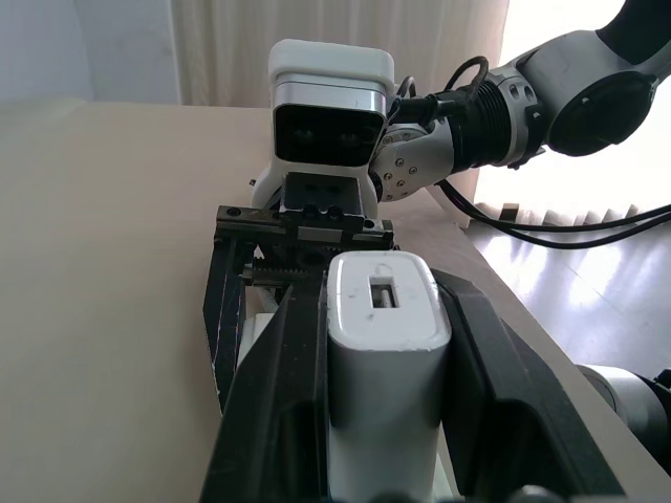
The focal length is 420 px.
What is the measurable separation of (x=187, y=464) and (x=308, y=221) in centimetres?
10.3

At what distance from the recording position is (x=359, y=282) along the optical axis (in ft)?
0.28

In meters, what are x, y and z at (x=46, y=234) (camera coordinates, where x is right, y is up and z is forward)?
(-0.194, 0.013, 0.275)

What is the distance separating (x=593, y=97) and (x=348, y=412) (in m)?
0.26

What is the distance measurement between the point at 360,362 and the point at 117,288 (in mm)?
202

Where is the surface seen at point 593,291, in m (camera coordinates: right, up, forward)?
(0.953, -0.140, 1.501)

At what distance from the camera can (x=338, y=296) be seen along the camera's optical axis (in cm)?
8.3

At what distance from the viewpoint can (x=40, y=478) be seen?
5.50 inches

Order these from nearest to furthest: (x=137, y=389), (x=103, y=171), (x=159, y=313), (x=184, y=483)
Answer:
1. (x=184, y=483)
2. (x=137, y=389)
3. (x=159, y=313)
4. (x=103, y=171)

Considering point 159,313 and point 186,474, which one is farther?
point 159,313

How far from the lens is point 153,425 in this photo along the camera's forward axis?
159mm

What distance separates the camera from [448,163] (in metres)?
0.27

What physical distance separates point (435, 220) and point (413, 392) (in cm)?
26.8

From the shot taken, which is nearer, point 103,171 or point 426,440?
point 426,440

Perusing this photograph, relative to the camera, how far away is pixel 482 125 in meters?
0.26

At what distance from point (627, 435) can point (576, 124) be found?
18.3cm

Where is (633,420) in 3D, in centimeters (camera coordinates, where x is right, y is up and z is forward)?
(21.8, -12.2, 29.6)

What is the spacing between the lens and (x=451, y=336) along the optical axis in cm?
7.3

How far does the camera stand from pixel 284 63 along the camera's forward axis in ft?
0.48

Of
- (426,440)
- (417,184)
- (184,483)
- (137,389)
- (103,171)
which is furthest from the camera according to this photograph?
(103,171)

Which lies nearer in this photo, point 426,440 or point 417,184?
point 426,440

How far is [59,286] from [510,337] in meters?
0.24

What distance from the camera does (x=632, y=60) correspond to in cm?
24.4
